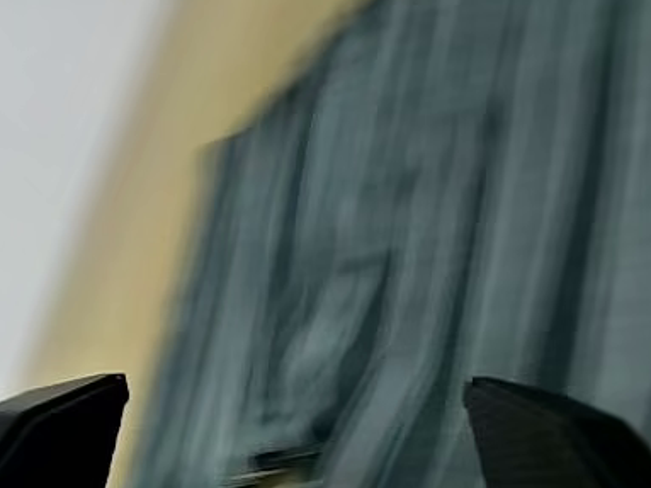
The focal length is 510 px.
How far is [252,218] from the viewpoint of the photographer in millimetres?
341

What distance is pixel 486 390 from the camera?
0.296 feet

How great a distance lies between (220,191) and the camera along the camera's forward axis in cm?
39.5

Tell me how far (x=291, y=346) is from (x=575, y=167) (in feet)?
0.448

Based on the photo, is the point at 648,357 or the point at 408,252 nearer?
the point at 648,357

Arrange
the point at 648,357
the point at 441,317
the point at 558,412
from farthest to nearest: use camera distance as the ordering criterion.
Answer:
the point at 441,317, the point at 648,357, the point at 558,412

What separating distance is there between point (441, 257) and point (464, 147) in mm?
49

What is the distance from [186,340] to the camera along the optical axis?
33.3 centimetres

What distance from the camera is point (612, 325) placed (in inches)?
6.01

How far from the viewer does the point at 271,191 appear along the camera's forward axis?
0.336m

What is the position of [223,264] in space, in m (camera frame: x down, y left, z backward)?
(0.013, 0.068, -0.341)

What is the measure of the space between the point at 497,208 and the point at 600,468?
0.485 ft

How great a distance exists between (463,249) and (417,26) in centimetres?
14.4

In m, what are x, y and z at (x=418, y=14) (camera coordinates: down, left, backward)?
(-0.116, -0.047, -0.299)

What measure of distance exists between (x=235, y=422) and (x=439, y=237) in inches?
5.37

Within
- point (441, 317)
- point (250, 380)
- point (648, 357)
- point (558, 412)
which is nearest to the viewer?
point (558, 412)

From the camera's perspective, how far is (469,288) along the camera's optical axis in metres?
0.192

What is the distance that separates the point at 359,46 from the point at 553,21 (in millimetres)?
130

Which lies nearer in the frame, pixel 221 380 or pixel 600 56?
pixel 600 56

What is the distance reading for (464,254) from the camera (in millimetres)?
200

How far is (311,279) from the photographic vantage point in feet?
0.856

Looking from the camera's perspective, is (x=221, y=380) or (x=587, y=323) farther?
(x=221, y=380)

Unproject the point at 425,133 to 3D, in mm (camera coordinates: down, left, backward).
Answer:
(-48, -44, -250)
